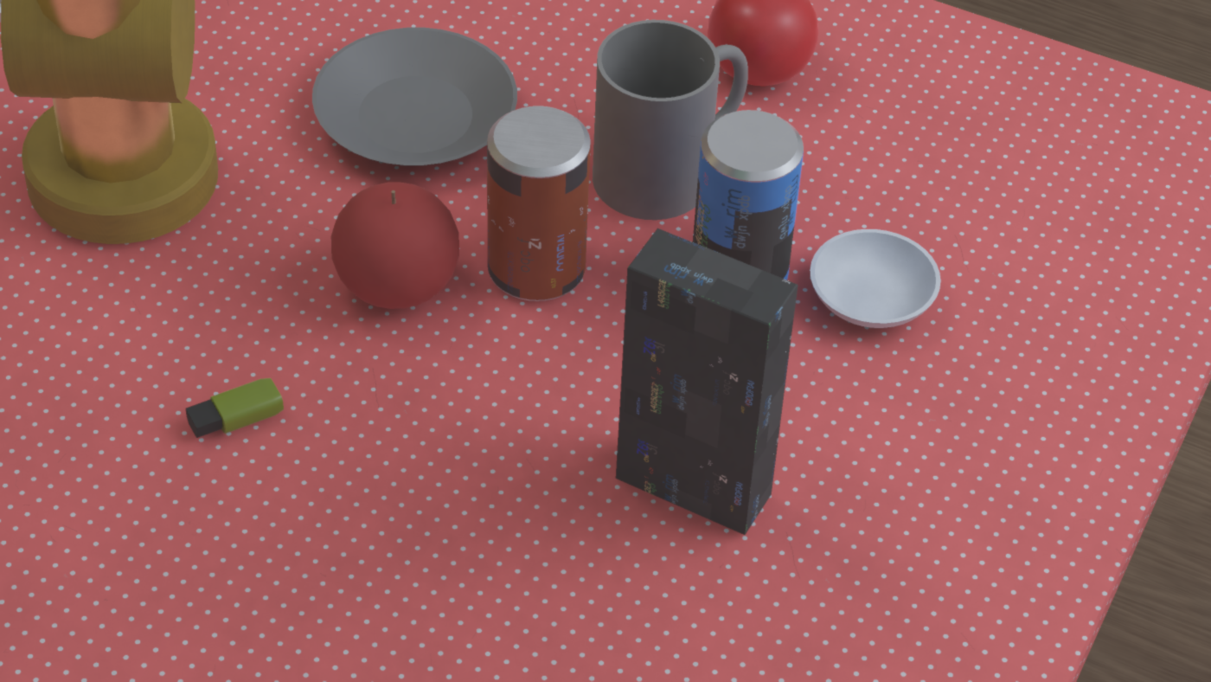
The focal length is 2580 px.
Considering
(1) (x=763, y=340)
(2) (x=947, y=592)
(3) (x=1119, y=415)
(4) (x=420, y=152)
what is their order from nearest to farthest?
(1) (x=763, y=340), (2) (x=947, y=592), (3) (x=1119, y=415), (4) (x=420, y=152)

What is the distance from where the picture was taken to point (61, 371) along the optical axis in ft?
5.459

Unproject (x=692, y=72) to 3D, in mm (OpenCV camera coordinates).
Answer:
(59, -184, 1767)

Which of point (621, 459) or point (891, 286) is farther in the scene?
point (891, 286)

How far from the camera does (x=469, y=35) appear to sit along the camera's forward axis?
74.74 inches

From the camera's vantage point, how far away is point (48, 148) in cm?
175.3

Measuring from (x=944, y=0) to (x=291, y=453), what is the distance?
1.620 m

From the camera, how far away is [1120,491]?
1.626 metres

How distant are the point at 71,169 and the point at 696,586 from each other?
523mm

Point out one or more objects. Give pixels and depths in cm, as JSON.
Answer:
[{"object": "plate", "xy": [413, 95], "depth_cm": 184.7}, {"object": "mug", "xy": [656, 131], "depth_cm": 171.4}]

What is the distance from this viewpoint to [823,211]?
178.6 centimetres

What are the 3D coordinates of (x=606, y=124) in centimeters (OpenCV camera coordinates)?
(0.1, -14.5, 173.2)

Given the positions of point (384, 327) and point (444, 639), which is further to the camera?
point (384, 327)

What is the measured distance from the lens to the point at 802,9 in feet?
6.006

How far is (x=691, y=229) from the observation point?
5.807 feet

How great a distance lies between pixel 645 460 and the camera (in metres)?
1.590

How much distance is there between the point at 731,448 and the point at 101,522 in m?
0.389

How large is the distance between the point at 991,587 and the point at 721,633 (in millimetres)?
170
